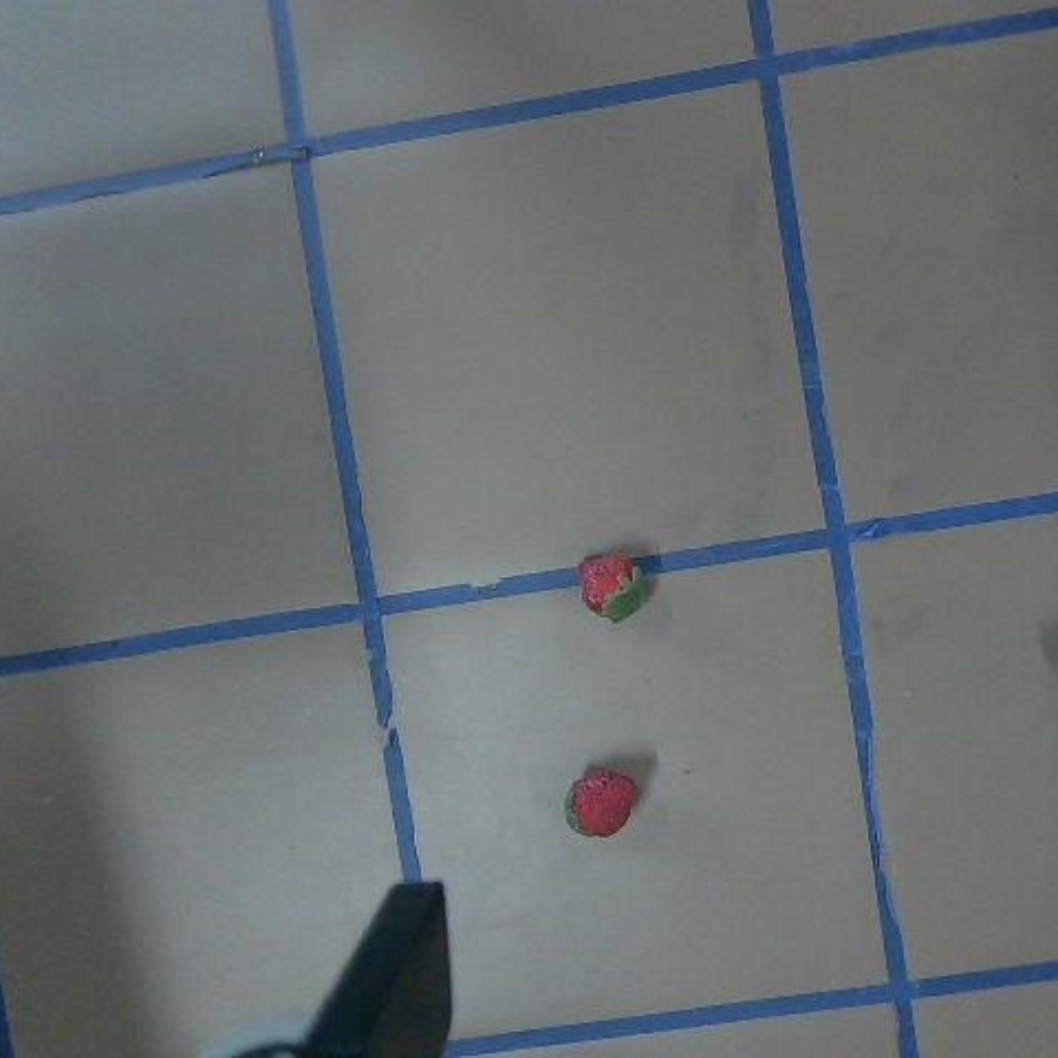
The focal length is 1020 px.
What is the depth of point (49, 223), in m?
0.529
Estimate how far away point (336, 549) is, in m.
0.531
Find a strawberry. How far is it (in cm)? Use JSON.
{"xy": [616, 585], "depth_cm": 50.0}
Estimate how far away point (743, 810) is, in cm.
52.8
